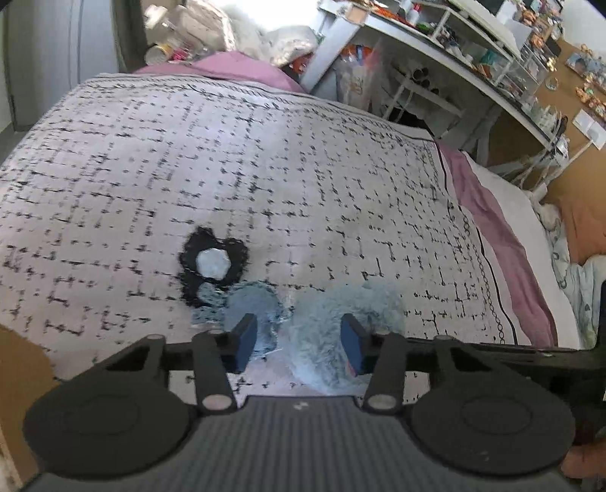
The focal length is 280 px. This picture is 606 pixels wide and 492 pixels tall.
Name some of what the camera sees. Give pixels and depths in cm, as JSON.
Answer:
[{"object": "mauve sheet", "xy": [504, 235], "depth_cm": 43.6}]

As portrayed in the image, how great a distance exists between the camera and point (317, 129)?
432 millimetres

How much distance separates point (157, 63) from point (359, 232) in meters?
0.669

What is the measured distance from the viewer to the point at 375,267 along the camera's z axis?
0.296 meters

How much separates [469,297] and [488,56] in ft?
3.525

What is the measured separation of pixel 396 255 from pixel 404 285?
0.039 metres

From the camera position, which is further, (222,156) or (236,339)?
(222,156)

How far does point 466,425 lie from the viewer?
0.045 meters

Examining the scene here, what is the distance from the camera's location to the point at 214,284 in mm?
223

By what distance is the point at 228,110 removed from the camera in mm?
402

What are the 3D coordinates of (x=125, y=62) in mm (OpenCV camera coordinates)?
(-413, -452, 459)

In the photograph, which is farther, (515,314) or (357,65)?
(357,65)

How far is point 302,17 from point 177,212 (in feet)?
2.923

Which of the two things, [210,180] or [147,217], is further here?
[210,180]

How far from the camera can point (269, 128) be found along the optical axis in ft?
1.328

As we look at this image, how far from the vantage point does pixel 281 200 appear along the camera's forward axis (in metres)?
0.317

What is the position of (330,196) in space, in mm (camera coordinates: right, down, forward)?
(37, -67, 336)

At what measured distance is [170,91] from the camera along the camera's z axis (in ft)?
1.249
